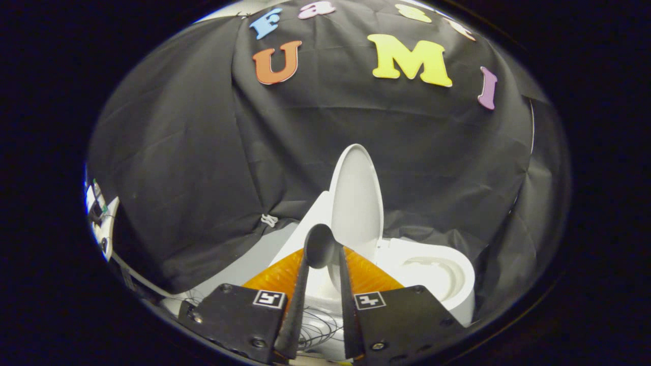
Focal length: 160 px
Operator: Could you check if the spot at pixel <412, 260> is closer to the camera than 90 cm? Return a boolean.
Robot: True
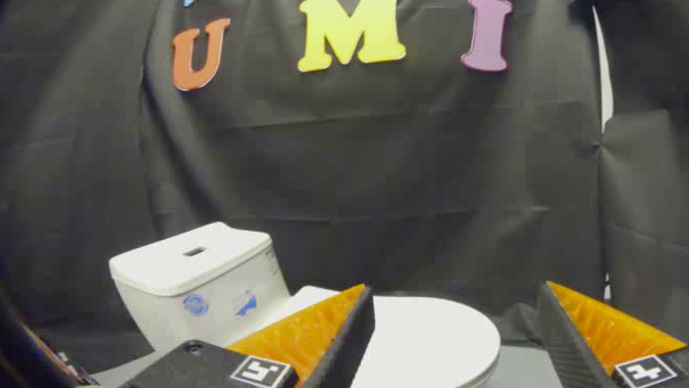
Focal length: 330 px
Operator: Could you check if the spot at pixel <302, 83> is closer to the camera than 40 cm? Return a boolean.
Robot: False
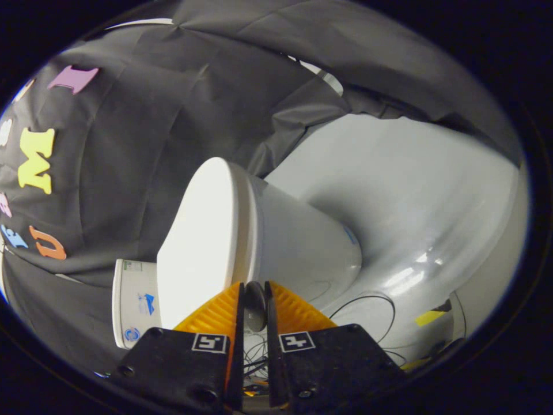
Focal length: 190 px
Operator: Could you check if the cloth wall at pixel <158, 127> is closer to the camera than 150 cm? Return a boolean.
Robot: True
